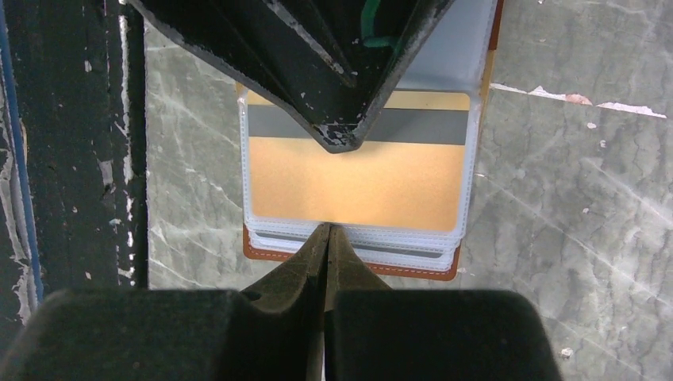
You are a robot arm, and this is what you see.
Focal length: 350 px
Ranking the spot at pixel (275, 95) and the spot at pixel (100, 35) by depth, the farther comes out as the spot at pixel (100, 35).
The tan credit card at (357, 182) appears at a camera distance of 140 millimetres.
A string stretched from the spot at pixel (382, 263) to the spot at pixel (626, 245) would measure 107 millimetres.
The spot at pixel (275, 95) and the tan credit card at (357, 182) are 56 millimetres apart.
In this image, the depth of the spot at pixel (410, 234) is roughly 143 millimetres.
